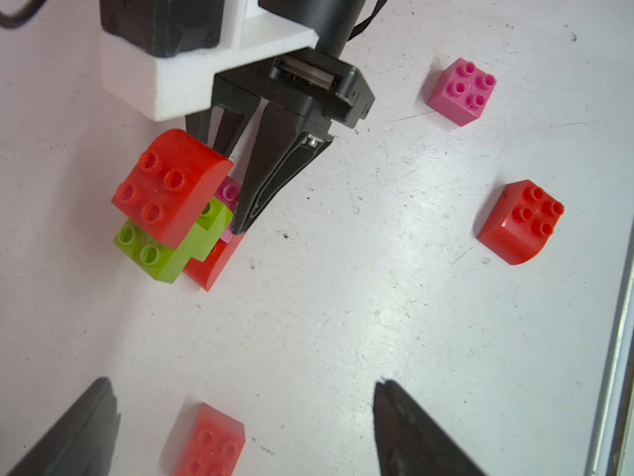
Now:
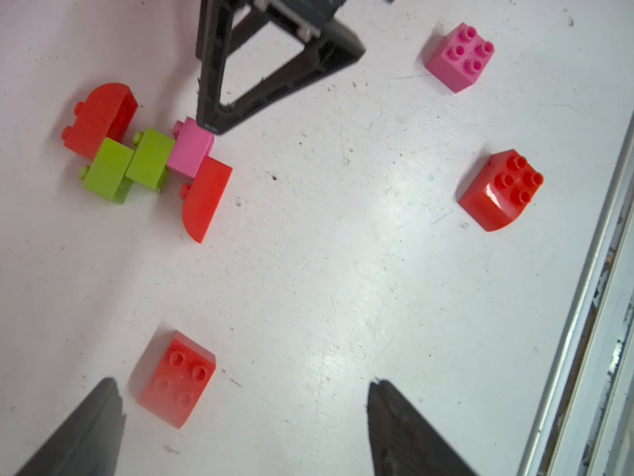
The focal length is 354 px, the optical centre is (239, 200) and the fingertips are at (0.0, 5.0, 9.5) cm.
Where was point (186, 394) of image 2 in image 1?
[218, 472]
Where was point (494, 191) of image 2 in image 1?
[513, 225]
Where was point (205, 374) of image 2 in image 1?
[235, 449]
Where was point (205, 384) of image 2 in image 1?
[236, 459]
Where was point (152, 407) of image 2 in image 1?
out of view
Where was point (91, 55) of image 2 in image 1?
[98, 138]
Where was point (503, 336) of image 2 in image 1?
[542, 373]
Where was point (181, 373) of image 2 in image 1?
[211, 450]
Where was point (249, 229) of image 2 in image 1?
[265, 291]
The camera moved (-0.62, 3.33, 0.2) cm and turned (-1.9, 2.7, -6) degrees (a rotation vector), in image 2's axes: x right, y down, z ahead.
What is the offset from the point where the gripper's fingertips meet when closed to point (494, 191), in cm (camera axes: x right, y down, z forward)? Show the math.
Match in image 1: (513, 225)
Lens distortion: small
With the camera's turn undone = (513, 225) rotated by (1.9, -2.7, 6) degrees = (483, 239)
Parallax in y = 239 - 191 = 48 px
Pixels from centre = 239 - 200 = 39 px
Depth = (focal length * move down - pixels from centre * move ahead) / parallax = (354 * 3.33 - 39 * 0.2) / 48 = (1178.82 - 7.8) / 48 = 1171.02 / 48 = 24.4 cm
Right of the camera = (x - centre x) * depth / focal length = (494 - 239) * 24.4 / 354 = 17.6 cm
Down from the camera = (y - centre y) * depth / focal length = (191 - 200) * 24.4 / 354 = -0.6 cm
Offset = (right, down, depth) - fingertips = (17.6, -0.6, 24.4) - (0.0, 5.0, 9.5) = (17.6, -5.6, 14.9) cm
Between the fingers? no
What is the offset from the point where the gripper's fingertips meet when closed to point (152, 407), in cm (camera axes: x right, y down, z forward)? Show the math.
Match in image 1: out of view, so can't triangulate
Depth ~ 21.7 cm
Right of the camera ~ -5.3 cm
Down from the camera ~ 11.9 cm
Offset = (right, down, depth) - fingertips = (-5.3, 11.9, 21.7) - (0.0, 5.0, 9.5) = (-5.3, 6.9, 12.2) cm
Between the fingers? no
